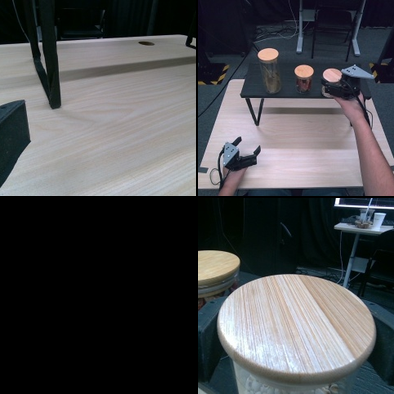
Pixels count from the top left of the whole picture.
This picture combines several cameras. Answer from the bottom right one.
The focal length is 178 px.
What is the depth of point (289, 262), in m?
2.041
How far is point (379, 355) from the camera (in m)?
0.072
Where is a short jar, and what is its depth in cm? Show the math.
Pixel: (296, 328)
Edge pixels: (217, 334), (375, 334)
Apparent size = 375 - 217 = 158 px
Physical size ≈ 5.3 cm
Depth = focal length * physical size / apparent size = 178 * 5.3 / 158 = 6.0 cm
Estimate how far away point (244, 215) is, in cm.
161.3
